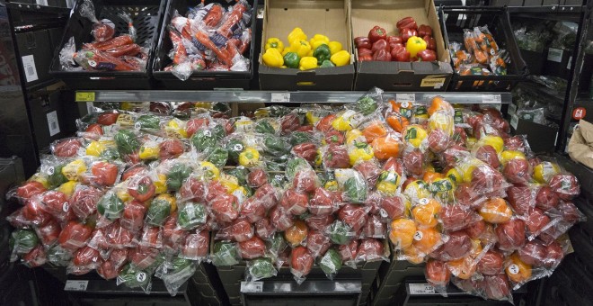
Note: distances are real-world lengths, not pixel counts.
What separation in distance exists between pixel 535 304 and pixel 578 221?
55 cm

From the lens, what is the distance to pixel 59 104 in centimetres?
247

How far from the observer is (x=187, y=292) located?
1.91 metres

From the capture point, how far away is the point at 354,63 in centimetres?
225

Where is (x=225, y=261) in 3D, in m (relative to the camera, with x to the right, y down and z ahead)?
(-0.32, 0.48, 1.77)

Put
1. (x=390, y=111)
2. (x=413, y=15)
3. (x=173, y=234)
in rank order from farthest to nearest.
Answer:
1. (x=413, y=15)
2. (x=390, y=111)
3. (x=173, y=234)

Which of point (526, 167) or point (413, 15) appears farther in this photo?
point (413, 15)

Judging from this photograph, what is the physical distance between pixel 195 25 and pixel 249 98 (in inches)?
25.8

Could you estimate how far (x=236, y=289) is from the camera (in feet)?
6.69

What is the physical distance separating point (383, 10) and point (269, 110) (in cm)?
108

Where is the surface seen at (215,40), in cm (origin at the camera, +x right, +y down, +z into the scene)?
(-50, -68, 242)

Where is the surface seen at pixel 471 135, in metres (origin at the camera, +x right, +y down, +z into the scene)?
(1.01, -0.10, 2.28)

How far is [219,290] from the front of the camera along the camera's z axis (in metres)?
2.19

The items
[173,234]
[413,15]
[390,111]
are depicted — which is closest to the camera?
[173,234]

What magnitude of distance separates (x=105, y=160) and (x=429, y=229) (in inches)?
62.4

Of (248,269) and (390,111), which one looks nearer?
(248,269)

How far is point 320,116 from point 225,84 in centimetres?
61

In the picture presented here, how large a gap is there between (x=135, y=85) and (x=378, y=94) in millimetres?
1361

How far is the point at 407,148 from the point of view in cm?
195

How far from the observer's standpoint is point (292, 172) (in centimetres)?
187

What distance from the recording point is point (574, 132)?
1.91m

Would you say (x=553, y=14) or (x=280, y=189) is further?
(x=553, y=14)

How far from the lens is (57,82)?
7.84 ft
